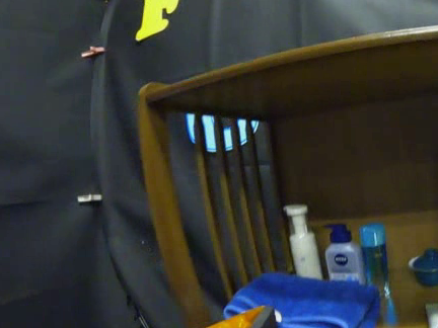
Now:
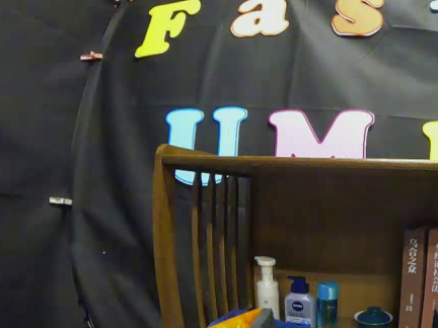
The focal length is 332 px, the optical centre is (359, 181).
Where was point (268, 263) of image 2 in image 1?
[298, 212]
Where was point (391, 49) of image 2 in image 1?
out of view
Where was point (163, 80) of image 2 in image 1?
[170, 55]
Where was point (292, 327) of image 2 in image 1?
[335, 286]
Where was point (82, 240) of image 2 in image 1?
[118, 234]
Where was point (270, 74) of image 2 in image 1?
[277, 24]
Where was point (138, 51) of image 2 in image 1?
[138, 34]
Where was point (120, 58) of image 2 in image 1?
[121, 45]
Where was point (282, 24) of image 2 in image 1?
out of view
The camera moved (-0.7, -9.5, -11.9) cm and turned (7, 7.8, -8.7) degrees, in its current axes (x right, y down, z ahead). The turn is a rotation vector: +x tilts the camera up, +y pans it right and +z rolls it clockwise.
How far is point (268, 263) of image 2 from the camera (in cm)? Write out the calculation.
Same point in image 1: (298, 212)
Lens distortion: too large to triangulate
Depth by eye ≈ 63.8 cm
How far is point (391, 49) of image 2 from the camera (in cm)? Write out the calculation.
Same point in image 1: out of view, so can't triangulate
Depth by eye ≈ 127.2 cm
